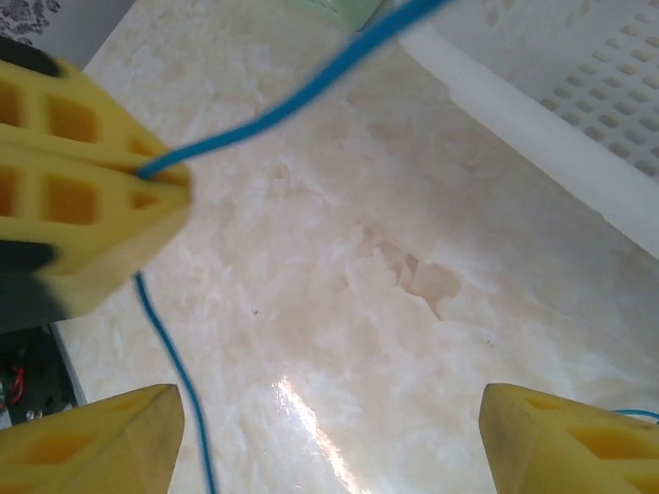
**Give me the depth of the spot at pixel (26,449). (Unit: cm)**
6.7 cm

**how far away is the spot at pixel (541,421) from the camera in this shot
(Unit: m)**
0.071 m

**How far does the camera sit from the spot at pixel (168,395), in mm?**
87 mm

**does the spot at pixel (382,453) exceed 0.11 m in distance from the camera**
Yes

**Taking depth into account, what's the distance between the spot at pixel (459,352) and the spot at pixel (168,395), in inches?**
7.1 in

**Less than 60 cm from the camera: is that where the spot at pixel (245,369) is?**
Yes

